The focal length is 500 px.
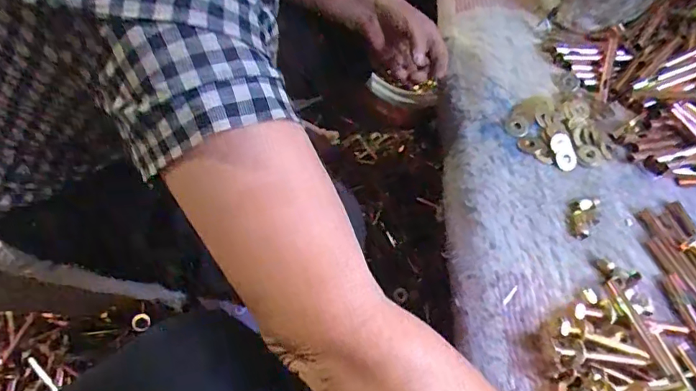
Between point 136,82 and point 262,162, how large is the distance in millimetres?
84

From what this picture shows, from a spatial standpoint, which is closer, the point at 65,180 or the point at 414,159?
the point at 65,180

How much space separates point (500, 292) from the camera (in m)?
0.437

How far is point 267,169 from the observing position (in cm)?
28.4

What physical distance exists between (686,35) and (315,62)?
50.8 centimetres

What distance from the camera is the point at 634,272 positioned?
458mm

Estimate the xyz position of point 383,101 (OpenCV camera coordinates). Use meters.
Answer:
(0.073, -0.193, 1.027)

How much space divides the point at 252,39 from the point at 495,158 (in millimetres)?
322

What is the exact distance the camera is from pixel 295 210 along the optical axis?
0.941 ft

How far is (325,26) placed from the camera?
685mm

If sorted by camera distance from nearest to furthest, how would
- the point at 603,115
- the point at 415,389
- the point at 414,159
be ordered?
the point at 415,389 → the point at 603,115 → the point at 414,159

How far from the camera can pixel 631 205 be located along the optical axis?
0.514 meters

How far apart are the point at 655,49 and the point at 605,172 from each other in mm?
185

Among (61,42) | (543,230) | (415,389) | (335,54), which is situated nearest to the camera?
(415,389)

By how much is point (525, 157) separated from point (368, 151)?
539 millimetres

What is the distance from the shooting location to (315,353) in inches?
10.56

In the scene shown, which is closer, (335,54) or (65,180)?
(65,180)

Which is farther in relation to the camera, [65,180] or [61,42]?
[65,180]

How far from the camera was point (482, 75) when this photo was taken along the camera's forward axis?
59.9cm

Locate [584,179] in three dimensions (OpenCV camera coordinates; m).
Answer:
(0.248, -0.017, 0.524)

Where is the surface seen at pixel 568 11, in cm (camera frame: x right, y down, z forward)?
(27.6, -23.0, 62.5)

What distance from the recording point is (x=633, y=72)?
0.583m

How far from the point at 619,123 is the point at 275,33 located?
16.56 inches
